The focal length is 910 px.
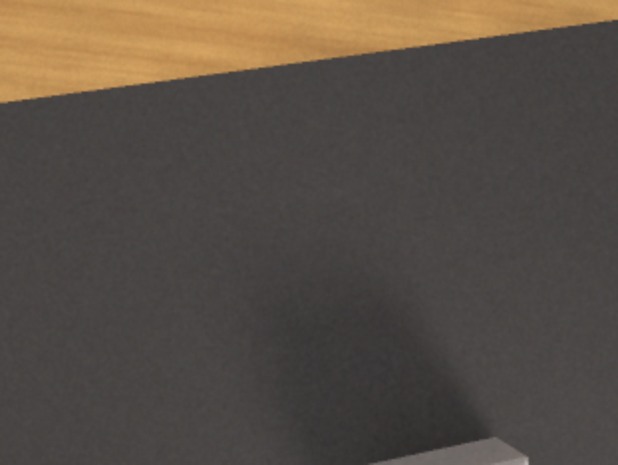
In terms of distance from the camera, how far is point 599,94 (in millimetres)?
247

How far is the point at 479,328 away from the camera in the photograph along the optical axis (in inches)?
9.50

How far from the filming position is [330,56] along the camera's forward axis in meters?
0.248

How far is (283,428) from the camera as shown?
9.39 inches
